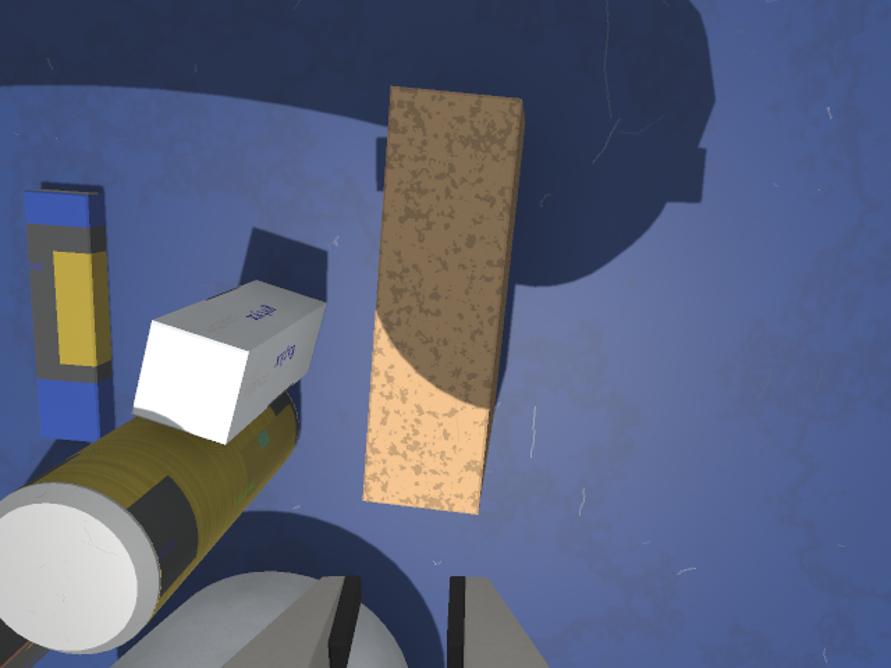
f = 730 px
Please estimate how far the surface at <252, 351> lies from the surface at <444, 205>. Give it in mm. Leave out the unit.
80
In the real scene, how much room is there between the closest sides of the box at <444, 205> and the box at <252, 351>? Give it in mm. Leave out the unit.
41
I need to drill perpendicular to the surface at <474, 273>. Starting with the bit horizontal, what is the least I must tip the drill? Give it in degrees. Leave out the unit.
90
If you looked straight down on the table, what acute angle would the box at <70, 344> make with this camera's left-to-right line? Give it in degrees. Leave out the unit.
87
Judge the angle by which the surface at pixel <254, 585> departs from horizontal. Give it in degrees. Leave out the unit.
82
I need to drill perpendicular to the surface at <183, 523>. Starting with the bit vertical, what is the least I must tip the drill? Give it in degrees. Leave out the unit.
90
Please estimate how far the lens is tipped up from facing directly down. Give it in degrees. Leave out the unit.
14
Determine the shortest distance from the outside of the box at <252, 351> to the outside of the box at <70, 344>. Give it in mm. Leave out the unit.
58
